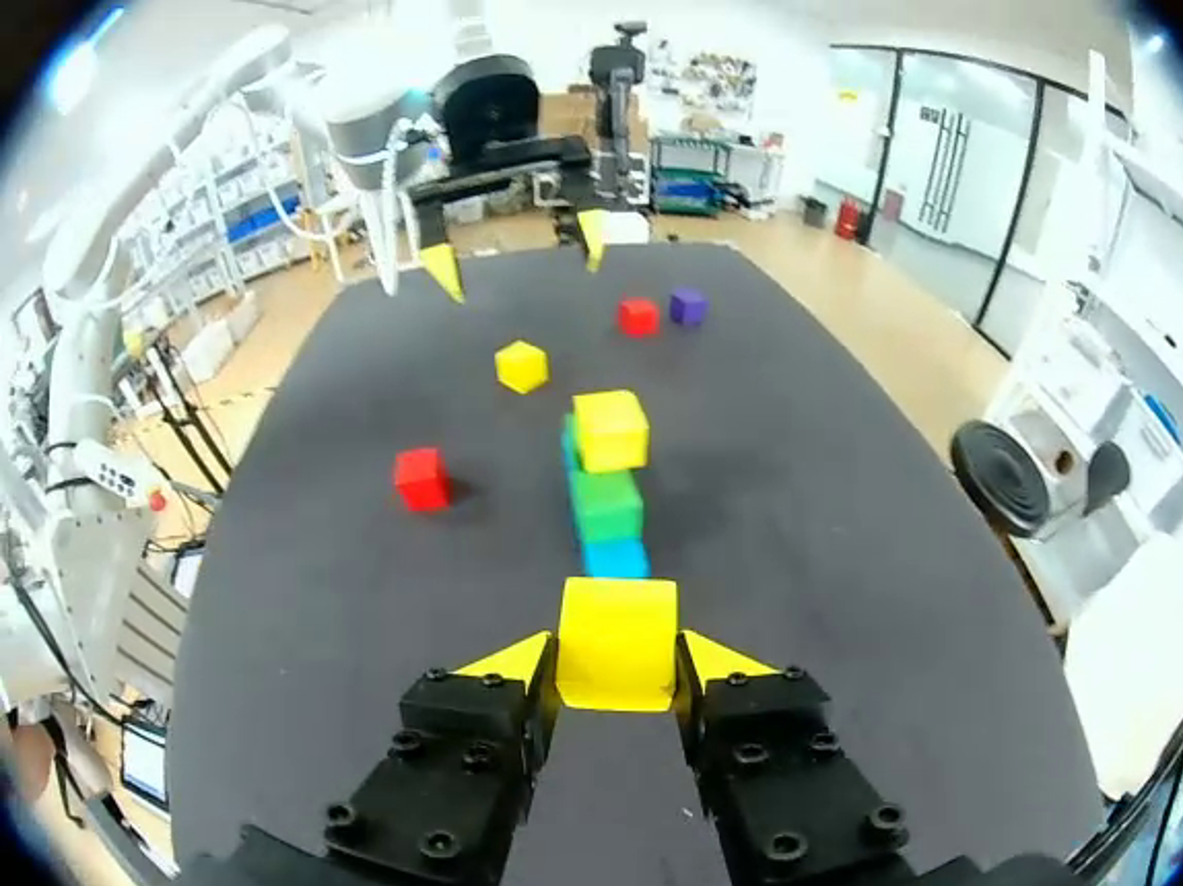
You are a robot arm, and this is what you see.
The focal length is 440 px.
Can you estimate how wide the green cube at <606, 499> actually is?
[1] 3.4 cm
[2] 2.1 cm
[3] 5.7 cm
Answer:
1
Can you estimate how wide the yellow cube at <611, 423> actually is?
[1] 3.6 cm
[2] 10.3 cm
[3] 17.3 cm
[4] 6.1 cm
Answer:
1
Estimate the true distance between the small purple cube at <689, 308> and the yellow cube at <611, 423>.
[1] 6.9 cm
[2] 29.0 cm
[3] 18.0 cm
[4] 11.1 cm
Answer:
2
